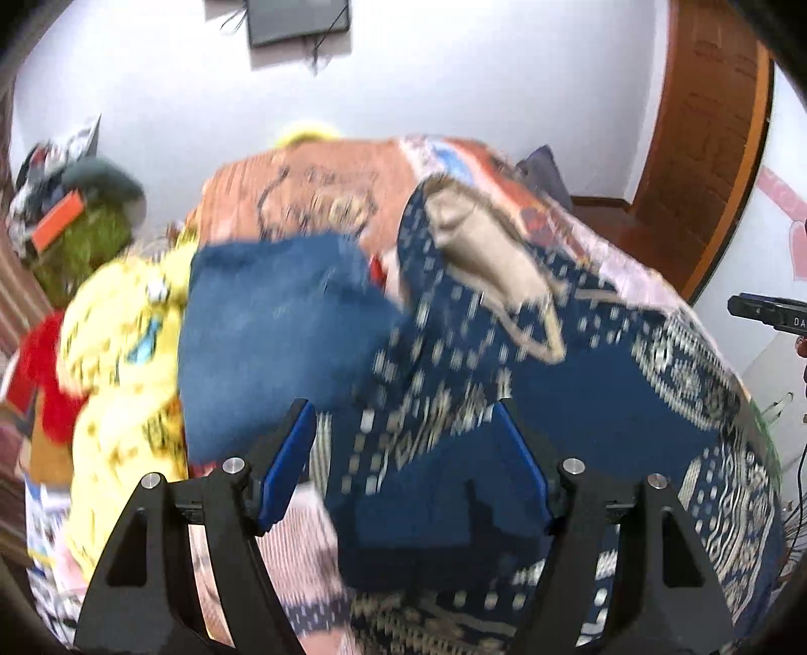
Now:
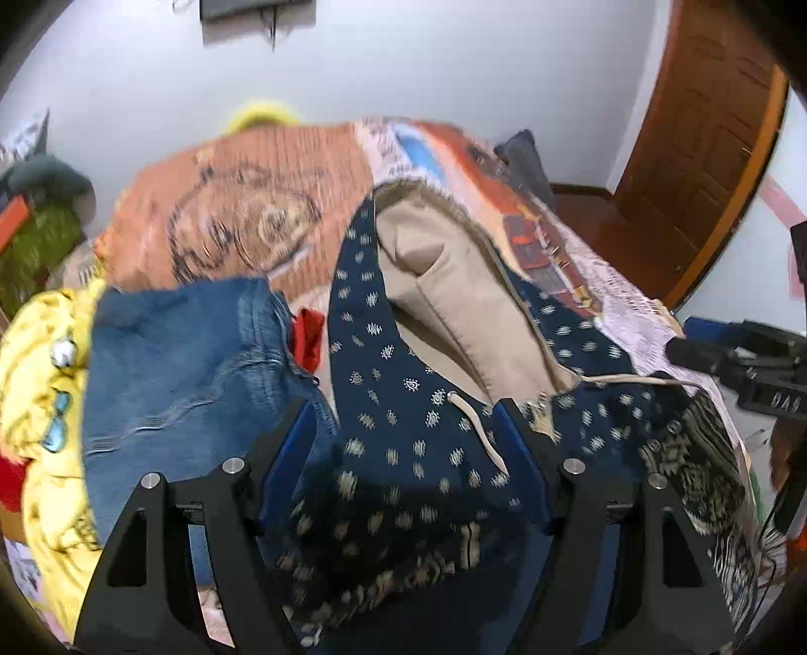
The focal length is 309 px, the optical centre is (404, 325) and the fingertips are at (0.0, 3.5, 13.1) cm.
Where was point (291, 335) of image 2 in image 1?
[370, 270]
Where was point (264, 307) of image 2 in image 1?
[355, 244]
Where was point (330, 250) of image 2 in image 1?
[389, 227]
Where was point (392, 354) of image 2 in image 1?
[441, 282]
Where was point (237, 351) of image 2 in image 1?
[334, 279]
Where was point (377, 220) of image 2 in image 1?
[426, 202]
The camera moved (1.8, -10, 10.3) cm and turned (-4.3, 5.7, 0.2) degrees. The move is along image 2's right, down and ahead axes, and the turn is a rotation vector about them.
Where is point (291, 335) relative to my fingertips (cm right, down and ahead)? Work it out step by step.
In image 1: (370, 270)
Lens distortion: small
Corrected for the turn = (370, 270) rotated by (4.3, -5.7, -0.2) degrees = (337, 245)
Parallax in y = 245 - 335 = -90 px
Pixels from centre = 245 - 325 = -80 px
Depth = (focal length · move down - pixels from centre · move ahead) / parallax = (309 · (-10) - (-80) · 10.3) / (-90) = (-3090 - (-824)) / (-90) = -2266 / (-90) = 25.2 cm
Right of the camera ≈ -9.7 cm
Down from the camera ≈ 0.8 cm
Offset = (right, down, depth) - fingertips = (-9.7, 0.8, 25.2) - (0.0, 3.5, 13.1) = (-9.7, -2.7, 12.1) cm
Would the fingertips close on that exact spot? no
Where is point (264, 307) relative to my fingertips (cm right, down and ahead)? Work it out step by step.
In image 1: (355, 244)
Lens distortion: small
Corrected for the turn = (355, 244) rotated by (4.3, -5.7, -0.2) degrees = (321, 217)
Parallax in y = 217 - 307 = -90 px
Pixels from centre = 217 - 325 = -108 px
Depth = (focal length · move down - pixels from centre · move ahead) / parallax = (309 · (-10) - (-108) · 10.3) / (-90) = (-3090 - (-1112.4)) / (-90) = -1977.6 / (-90) = 22.0 cm
Right of the camera ≈ -10.8 cm
Down from the camera ≈ -1.4 cm
Offset = (right, down, depth) - fingertips = (-10.8, -1.4, 22.0) - (0.0, 3.5, 13.1) = (-10.8, -4.9, 8.9) cm
Would the fingertips close on that exact spot? no
